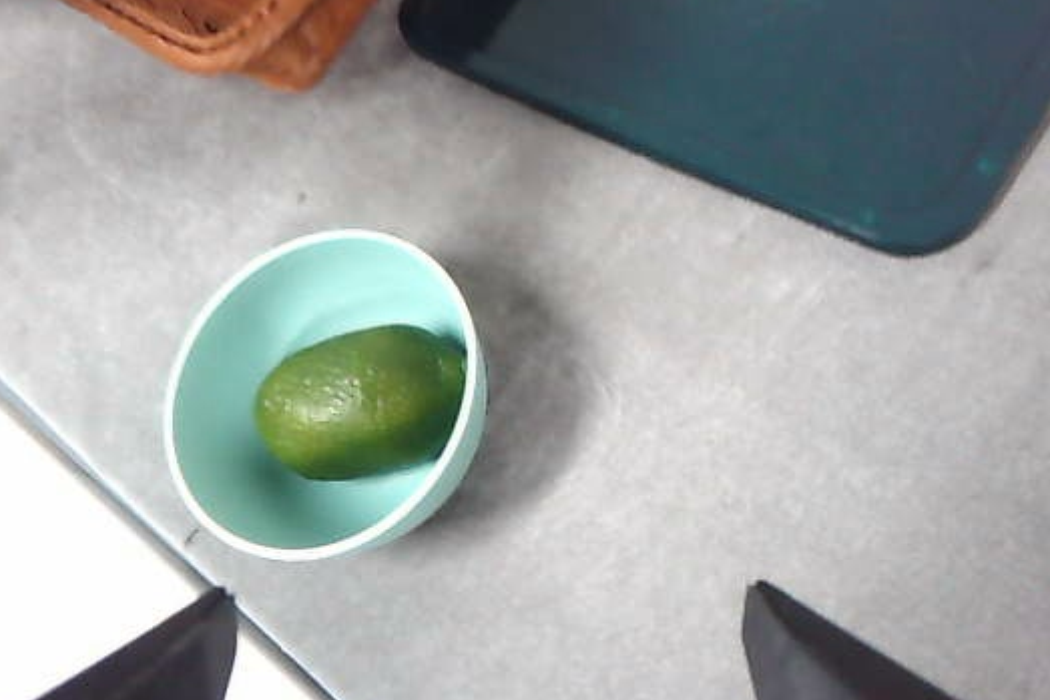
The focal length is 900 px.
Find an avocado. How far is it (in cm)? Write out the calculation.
Location: (364, 400)
Edges: (350, 333), (375, 474)
Size in pixels = √((375 − 350)² + (474 − 333)²) = 143 px
Actual size ≈ 5.1 cm
Distance = focal length × actual size ÷ size in pixels = 900 × 5.1 ÷ 143 = 32.1 cm
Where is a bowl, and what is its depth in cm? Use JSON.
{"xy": [223, 390], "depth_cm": 34.2}
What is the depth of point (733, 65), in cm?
35.5
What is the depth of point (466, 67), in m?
0.399
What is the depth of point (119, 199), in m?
0.451
